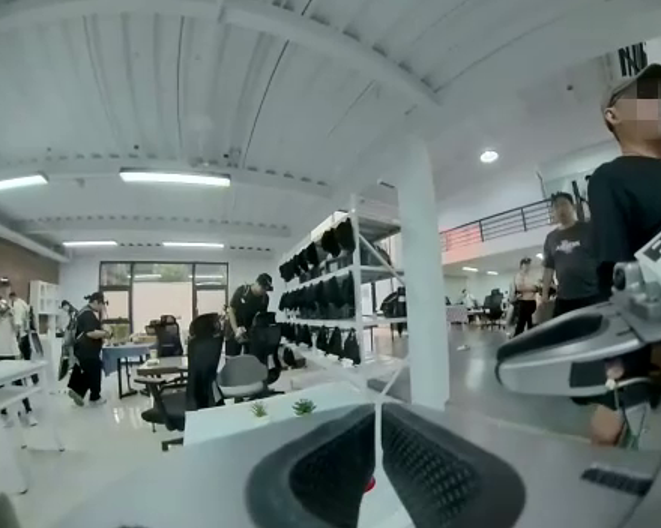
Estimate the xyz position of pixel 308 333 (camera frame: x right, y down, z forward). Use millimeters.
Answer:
(-249, 750, 2399)

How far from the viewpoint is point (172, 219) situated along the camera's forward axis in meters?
3.951

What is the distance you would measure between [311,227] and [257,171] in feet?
4.892

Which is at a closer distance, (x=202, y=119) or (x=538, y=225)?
(x=202, y=119)

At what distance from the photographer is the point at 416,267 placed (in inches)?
65.41

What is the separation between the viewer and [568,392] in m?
0.077

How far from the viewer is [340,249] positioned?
6.201 feet

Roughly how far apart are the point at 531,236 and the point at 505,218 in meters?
1.043

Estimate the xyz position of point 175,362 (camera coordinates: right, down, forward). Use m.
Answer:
(-1.699, 0.980, 2.121)

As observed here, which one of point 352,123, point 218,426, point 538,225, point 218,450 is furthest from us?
point 538,225

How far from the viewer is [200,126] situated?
1647 millimetres

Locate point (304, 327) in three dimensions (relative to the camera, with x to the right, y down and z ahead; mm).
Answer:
(-302, 698, 2457)

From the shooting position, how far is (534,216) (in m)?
4.973

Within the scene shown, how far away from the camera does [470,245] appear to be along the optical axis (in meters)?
6.492

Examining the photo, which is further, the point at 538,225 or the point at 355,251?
the point at 538,225

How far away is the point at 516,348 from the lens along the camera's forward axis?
0.497 feet

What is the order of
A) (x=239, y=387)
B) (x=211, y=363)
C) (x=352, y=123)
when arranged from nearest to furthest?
(x=211, y=363) < (x=239, y=387) < (x=352, y=123)

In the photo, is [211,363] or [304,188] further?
[304,188]

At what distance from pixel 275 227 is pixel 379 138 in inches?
121.47

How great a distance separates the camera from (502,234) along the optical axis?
5684 mm

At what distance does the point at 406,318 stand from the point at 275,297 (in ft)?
14.767

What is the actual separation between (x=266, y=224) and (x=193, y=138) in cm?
255.7

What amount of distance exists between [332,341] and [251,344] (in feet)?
3.564
